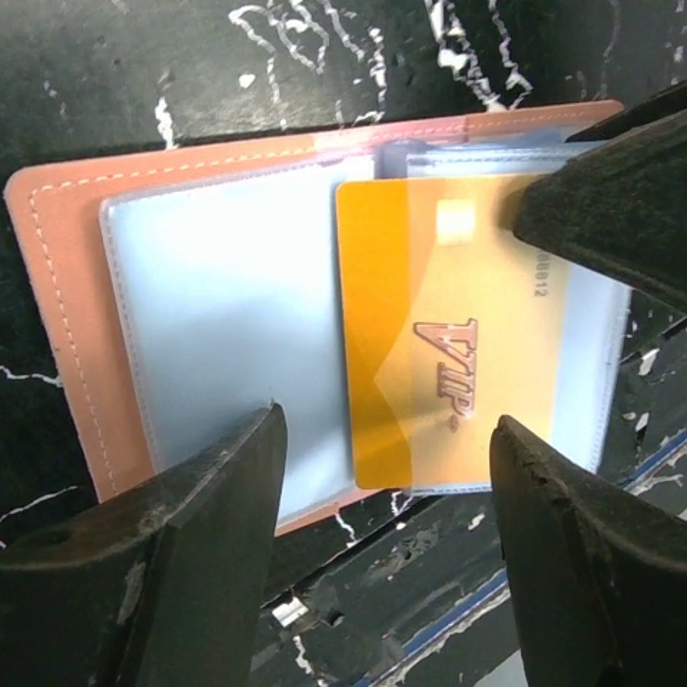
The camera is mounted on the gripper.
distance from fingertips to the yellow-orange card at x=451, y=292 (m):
0.04
